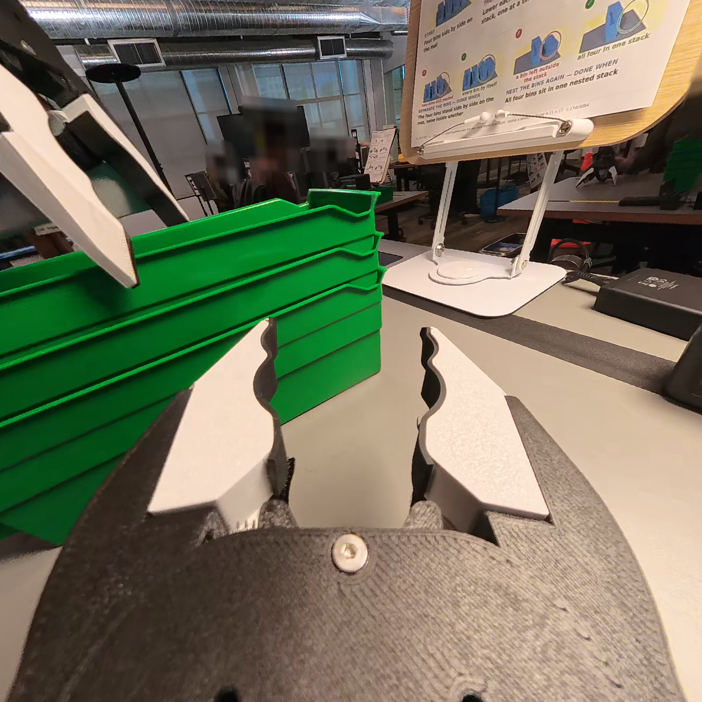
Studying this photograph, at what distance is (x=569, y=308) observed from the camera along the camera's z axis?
31.7 centimetres

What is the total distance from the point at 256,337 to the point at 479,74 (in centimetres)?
43.7

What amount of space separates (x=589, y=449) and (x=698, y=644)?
90 millimetres

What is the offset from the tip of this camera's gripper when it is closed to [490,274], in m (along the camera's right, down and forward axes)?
(0.193, -0.091, 0.251)

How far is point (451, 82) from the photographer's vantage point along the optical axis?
1.229ft

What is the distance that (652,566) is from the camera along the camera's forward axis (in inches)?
5.34

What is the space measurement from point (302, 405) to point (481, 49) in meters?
0.44

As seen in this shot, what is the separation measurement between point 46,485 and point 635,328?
461 millimetres

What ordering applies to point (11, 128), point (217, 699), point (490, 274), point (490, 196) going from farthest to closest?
point (490, 196)
point (490, 274)
point (11, 128)
point (217, 699)

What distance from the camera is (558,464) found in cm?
7.1

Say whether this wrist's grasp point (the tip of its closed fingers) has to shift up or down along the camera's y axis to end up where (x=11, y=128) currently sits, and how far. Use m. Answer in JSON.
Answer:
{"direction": "up", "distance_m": 0.071}

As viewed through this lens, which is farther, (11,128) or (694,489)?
(694,489)

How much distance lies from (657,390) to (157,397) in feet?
1.12

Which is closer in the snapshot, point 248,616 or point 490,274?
point 248,616

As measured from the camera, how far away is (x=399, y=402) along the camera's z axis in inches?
9.79

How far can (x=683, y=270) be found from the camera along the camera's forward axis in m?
1.32

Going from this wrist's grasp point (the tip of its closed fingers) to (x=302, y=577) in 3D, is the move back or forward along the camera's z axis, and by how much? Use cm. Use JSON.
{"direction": "back", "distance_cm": 10.6}

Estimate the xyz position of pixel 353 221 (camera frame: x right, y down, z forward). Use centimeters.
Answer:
(0.1, -8.3, 18.8)

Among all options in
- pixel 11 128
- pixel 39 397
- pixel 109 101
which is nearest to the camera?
pixel 11 128

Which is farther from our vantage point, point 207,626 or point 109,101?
point 109,101

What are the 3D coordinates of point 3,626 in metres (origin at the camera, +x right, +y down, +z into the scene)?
(-0.191, 0.151, 0.162)

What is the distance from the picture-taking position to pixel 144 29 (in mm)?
3753

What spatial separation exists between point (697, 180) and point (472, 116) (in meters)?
1.44

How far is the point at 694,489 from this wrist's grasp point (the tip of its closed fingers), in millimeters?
207

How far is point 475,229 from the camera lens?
3.52 m

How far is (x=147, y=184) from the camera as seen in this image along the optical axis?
20.4 cm

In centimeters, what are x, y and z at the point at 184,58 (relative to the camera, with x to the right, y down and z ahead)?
(-268.5, -473.0, 476.0)
